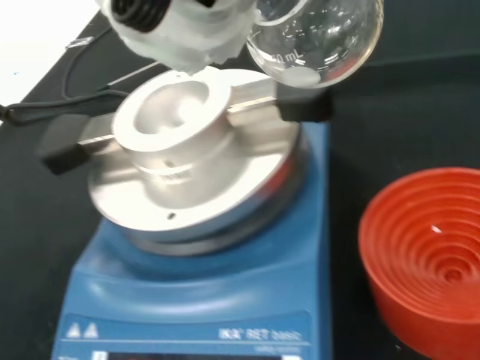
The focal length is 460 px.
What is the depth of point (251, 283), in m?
0.247
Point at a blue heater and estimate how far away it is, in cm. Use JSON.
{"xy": [204, 264], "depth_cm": 26.8}
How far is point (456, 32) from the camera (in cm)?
42.7
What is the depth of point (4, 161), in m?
0.544
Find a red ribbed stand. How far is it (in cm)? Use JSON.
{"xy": [418, 236], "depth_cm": 27.2}
